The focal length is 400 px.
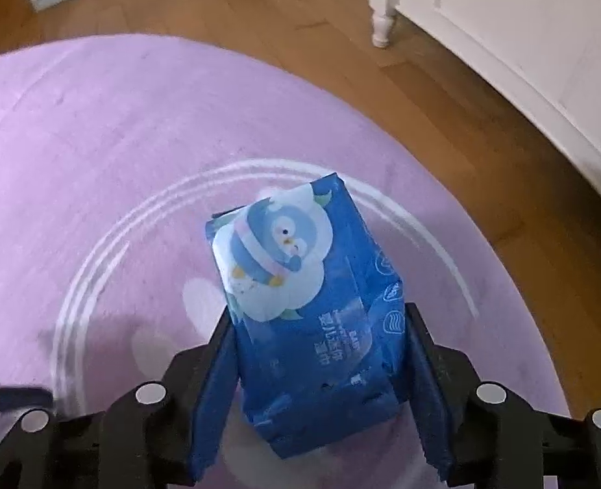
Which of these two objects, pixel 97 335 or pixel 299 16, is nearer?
pixel 97 335

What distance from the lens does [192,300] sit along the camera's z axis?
13.4 cm

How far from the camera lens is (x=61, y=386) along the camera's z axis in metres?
0.118

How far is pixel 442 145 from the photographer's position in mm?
916

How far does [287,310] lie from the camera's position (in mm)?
102

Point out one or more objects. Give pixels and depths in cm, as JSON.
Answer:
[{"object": "blue packet", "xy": [313, 309], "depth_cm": 10.2}]

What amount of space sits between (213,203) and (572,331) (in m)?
0.812

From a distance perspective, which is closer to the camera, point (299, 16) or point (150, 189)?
point (150, 189)

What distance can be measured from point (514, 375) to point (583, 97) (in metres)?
0.772

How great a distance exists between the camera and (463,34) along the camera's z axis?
82.4 centimetres

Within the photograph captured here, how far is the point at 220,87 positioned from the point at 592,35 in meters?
0.731

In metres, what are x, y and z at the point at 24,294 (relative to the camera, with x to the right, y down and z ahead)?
(-0.111, 0.022, 0.134)

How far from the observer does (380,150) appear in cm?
16.3

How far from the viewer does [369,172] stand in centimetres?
15.7

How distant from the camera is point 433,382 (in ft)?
0.272

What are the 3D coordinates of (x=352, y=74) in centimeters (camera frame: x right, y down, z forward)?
(14.3, -47.6, 105.1)

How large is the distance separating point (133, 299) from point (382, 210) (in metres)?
0.097

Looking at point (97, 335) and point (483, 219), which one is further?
point (483, 219)
